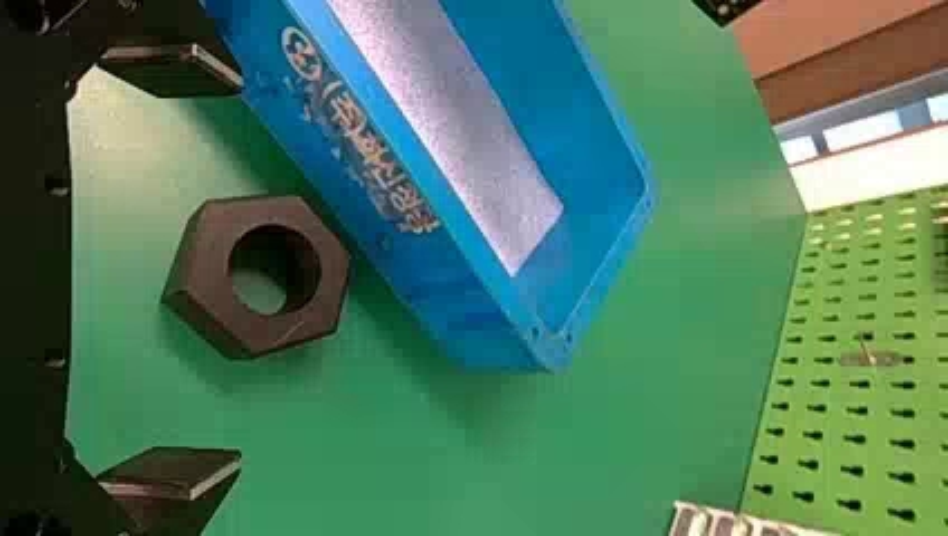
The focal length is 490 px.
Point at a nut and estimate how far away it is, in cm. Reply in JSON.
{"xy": [202, 269], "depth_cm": 23.9}
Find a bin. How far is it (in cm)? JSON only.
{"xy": [446, 295], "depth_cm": 33.6}
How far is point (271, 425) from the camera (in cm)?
29.9
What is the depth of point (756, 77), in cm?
230.3
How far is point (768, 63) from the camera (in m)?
2.25
